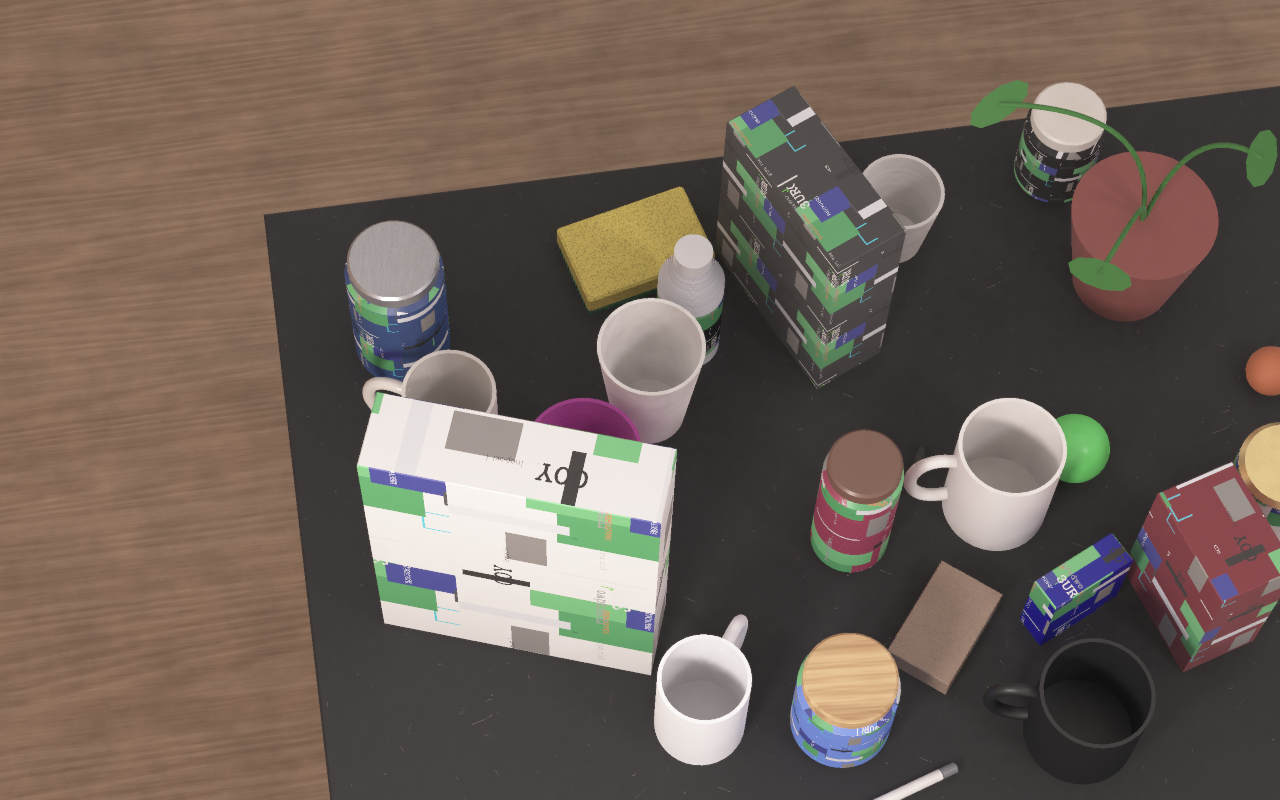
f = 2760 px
estimated depth of the cup seen at (651,363) (metres) = 2.21
depth of the box seen at (1075,589) (metres) = 2.07
the mug seen at (703,696) depth (metres) = 2.11
which nearer the spot at (157,44) vs the spot at (1156,290) = spot at (1156,290)
the box seen at (1075,589) to the spot at (157,44) straight line (metres) = 1.54
the spot at (154,559) depth value (metres) = 2.92
the spot at (1185,598) camera range (metres) = 2.06
